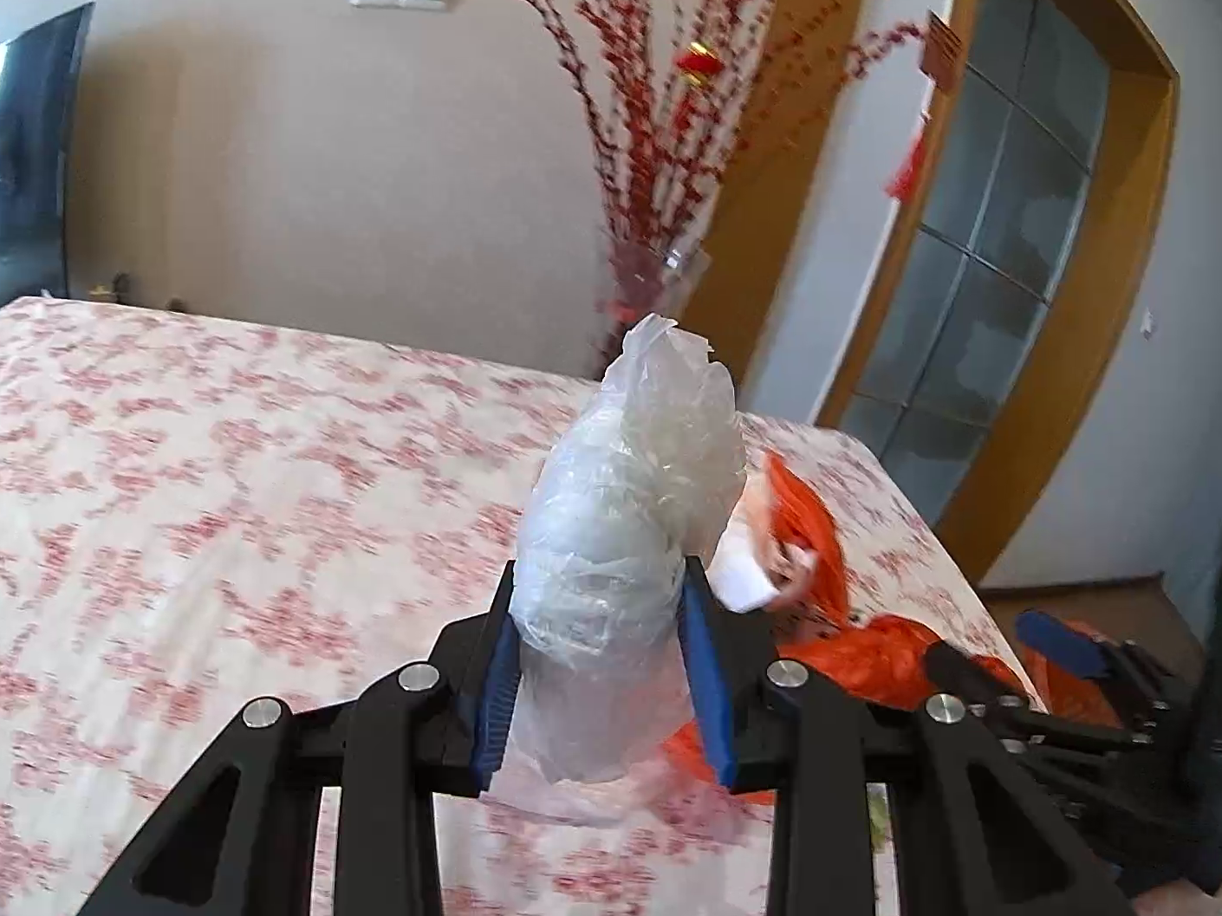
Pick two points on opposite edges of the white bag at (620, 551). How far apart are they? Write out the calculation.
Real size ≈ 3.6 cm
Opposite edges: (520, 528), (682, 566)
Size in the image = √((682 − 520)² + (566 − 528)²) = 166 px
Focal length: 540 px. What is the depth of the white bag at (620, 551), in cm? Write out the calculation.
Depth = focal length × real size / size in the image = 540 × 3.6 / 166 = 11.7 cm
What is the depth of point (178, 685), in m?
0.165
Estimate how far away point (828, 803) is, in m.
0.049
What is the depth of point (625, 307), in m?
0.607
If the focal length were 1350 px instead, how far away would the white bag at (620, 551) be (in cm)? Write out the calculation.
Depth = focal length × real size / size in the image = 1350 × 3.6 / 166 = 29.3 cm
